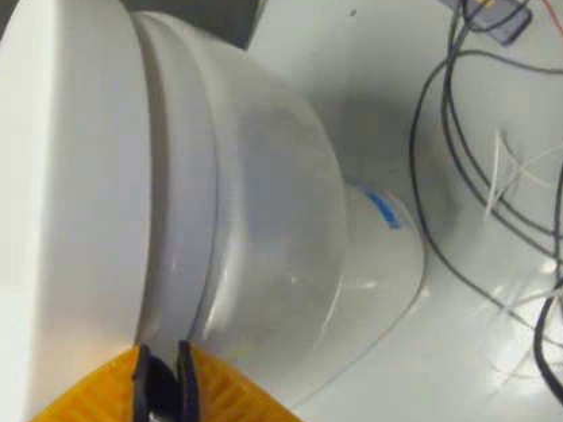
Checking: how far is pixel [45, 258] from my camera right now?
4.4 inches
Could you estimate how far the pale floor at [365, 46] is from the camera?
21.5 inches
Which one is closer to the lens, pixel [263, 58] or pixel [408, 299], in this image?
pixel [408, 299]
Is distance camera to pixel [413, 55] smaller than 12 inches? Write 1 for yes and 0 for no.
0
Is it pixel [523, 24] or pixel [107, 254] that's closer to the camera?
pixel [107, 254]
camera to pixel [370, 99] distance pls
20.7 inches
